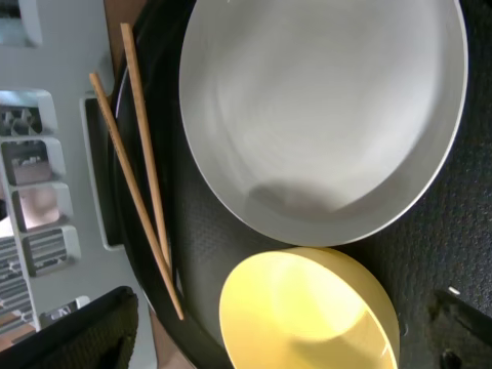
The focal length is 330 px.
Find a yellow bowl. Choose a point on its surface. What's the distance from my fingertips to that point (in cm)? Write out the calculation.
Where the fingertips would meet: at (278, 306), depth ≈ 9.5 cm
Yellow bowl: at (308, 313), depth ≈ 23.9 cm
Ahead = object depth − fingertip depth = 23.9 − 9.5 = 14.4 cm
Right of the fingertips ≈ 2.1 cm
Down from the fingertips ≈ 5.8 cm
Distance = √(ahead² + right² + down²) = √(14.4² + 2.1² + 5.8²) = 15.7 cm
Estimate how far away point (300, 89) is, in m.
0.212
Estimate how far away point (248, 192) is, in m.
0.246
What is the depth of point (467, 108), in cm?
16.4
